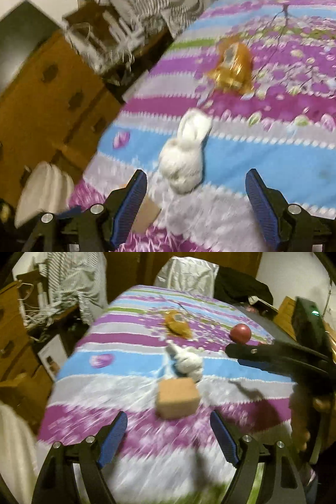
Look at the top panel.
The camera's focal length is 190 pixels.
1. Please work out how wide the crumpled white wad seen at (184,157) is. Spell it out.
Four centimetres
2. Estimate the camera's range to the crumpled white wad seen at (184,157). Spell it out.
Seventeen centimetres
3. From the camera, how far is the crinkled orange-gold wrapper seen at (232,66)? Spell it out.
Twenty-three centimetres
